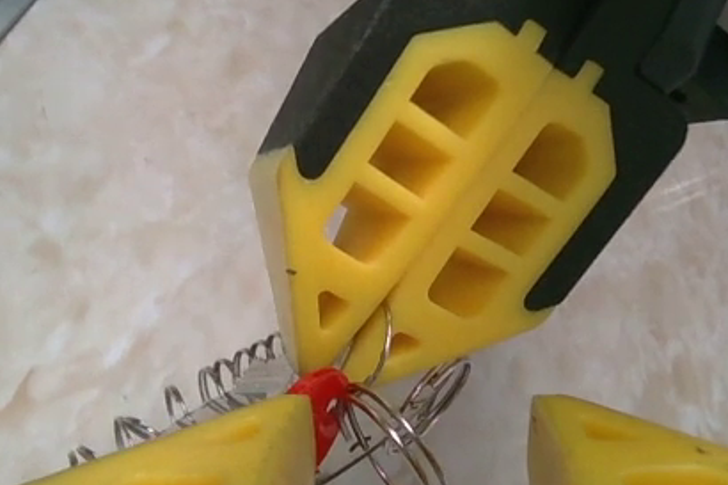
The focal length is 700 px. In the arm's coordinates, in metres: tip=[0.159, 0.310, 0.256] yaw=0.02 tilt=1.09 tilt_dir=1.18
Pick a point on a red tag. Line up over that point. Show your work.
Red tag: pixel (325, 386)
Where the gripper would land: (348, 446)
Gap right in the picture ~ -0.007 m
Gap up in the picture ~ 0.008 m
Picture right, in the arm's axes = (cos(yaw), sin(yaw)) = (cos(0.02), sin(0.02)) = (1.000, 0.020)
Picture up, in the arm's axes = (-sin(yaw), cos(yaw)) = (-0.020, 1.000)
Move = gap right * picture right + gap up * picture up = -0.007 * (1.000, 0.020) + 0.008 * (-0.020, 1.000) = (-0.007, 0.008) m
Goal = tip + move = (0.159, 0.310) + (-0.007, 0.008) = (0.152, 0.318) m
Length of the move = sqrt((-0.007)**2 + 0.008**2) = 0.011 m
Lined up to begin with (within 0.02 m)? 0.011 < 0.02, so yes
